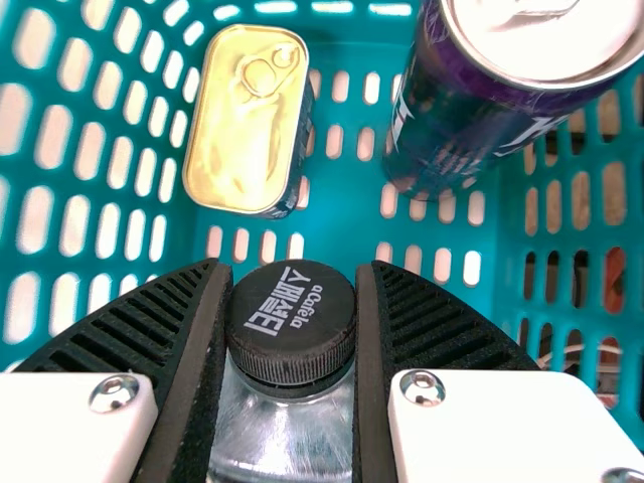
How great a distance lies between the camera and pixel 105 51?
176mm

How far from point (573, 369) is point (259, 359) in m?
0.146

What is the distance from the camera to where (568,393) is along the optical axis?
0.214 feet

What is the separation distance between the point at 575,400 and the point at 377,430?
0.108ft

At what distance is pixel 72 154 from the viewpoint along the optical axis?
16.5 centimetres

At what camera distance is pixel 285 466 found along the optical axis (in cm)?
10.1

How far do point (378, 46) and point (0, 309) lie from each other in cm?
24.2

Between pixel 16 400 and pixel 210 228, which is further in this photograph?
pixel 210 228

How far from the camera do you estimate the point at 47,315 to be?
0.522 ft

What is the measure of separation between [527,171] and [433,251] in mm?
69

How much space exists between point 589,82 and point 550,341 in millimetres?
132

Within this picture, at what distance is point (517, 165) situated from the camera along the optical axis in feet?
0.730

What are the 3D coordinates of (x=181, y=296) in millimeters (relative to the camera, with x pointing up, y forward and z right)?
(-16, 103, -37)

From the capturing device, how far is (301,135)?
0.727 feet

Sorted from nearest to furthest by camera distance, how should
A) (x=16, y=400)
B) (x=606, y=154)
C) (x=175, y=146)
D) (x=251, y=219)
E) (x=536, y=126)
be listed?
(x=16, y=400) < (x=536, y=126) < (x=606, y=154) < (x=175, y=146) < (x=251, y=219)

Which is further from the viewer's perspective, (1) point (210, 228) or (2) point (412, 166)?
(1) point (210, 228)

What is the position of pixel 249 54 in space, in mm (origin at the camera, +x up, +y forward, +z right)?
(98, 211, -39)

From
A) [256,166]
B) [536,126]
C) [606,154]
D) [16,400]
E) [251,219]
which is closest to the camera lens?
[16,400]

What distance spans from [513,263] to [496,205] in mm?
40

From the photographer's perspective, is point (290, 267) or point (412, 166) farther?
point (412, 166)

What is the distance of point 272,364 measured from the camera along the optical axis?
0.100 metres

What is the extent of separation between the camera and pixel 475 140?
0.127 metres

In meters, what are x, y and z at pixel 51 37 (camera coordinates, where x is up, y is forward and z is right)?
(0.077, 0.151, -0.105)
